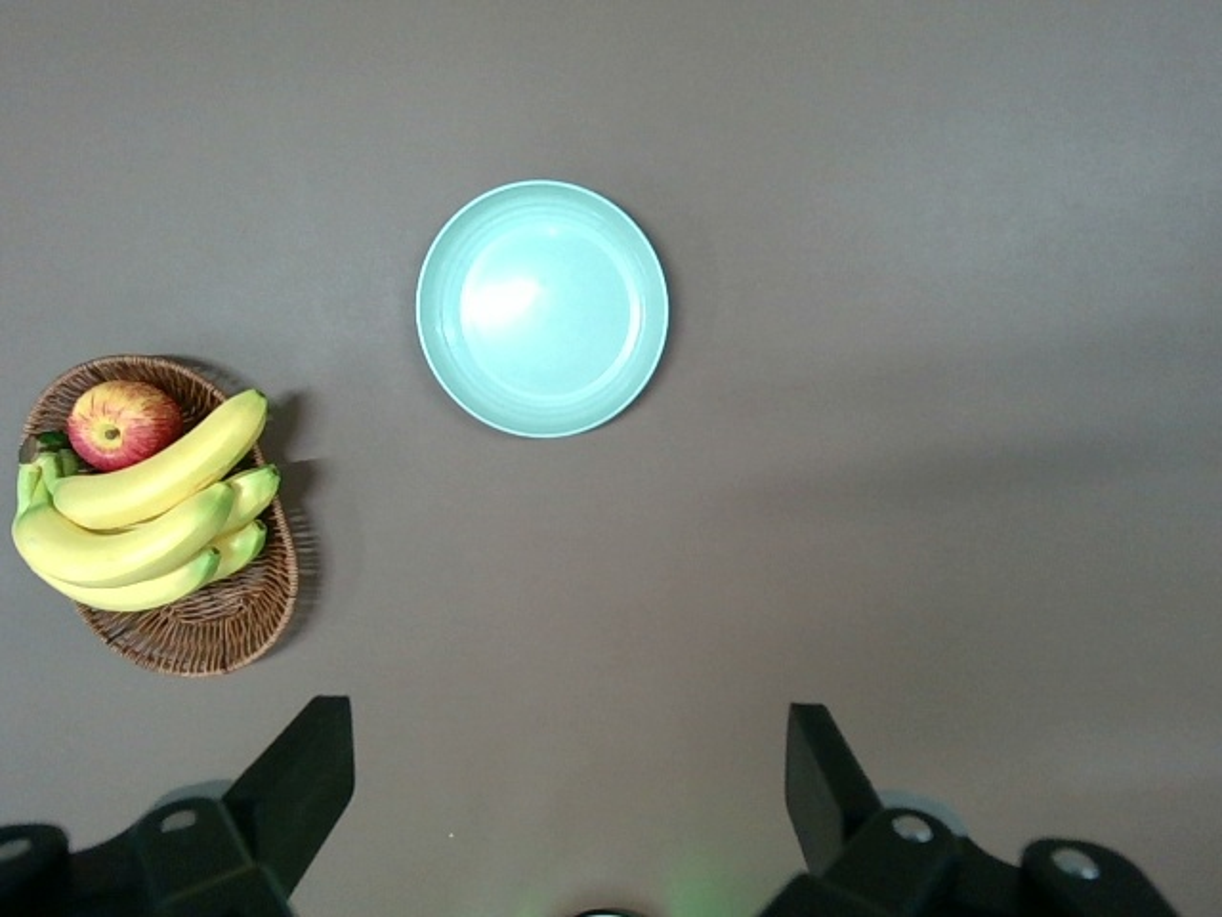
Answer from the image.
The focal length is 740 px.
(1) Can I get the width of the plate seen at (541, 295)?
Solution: 19.7 centimeters.
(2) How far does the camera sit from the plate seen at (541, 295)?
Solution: 59.5 centimeters.
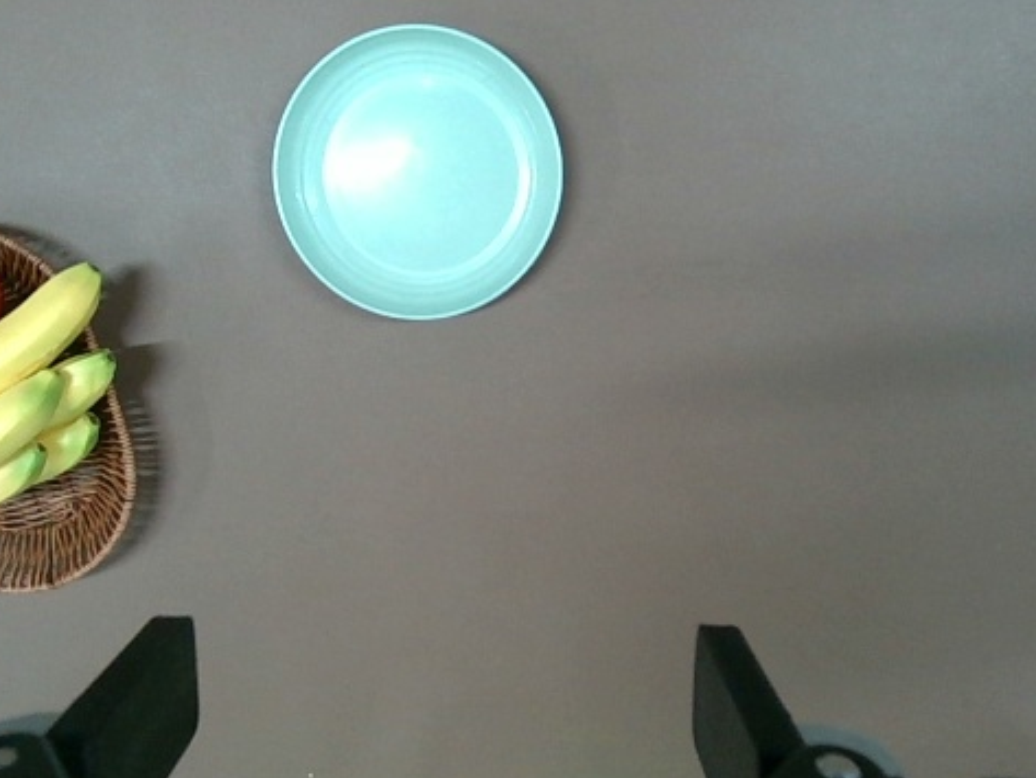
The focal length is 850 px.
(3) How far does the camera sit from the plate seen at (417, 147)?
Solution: 59.4 centimeters.
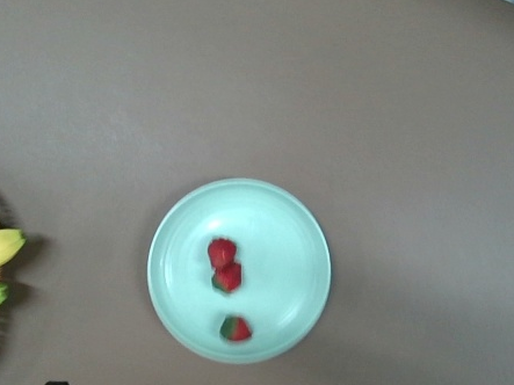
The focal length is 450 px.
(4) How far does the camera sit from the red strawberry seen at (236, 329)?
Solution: 49.2 centimeters.
